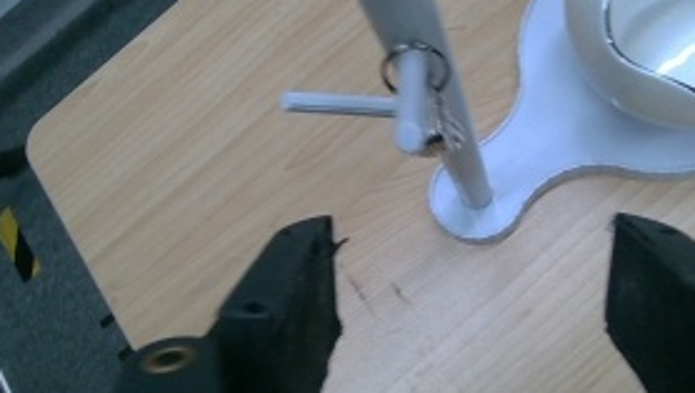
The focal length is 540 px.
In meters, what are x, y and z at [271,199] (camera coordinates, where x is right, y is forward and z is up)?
(-0.051, 0.384, -0.002)

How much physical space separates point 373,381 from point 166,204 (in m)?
0.20

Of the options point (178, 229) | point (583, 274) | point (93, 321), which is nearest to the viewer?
point (583, 274)

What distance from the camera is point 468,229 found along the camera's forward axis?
12.54 inches

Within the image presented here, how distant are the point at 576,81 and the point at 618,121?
0.119 feet

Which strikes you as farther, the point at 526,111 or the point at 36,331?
the point at 36,331

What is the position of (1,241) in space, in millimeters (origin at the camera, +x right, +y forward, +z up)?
(-747, 1280, -101)

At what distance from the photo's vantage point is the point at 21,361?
1.18 meters

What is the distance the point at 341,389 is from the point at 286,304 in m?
0.27

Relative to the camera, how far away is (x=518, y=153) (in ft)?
1.06

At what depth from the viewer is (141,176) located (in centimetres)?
42.5

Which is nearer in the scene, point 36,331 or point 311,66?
point 311,66

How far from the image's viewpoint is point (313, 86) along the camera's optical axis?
0.40 meters

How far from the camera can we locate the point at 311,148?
0.39 metres

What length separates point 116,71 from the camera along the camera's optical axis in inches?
18.17

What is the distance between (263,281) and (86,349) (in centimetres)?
119.8

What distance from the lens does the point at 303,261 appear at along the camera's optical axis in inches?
3.50

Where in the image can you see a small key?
(451, 131)
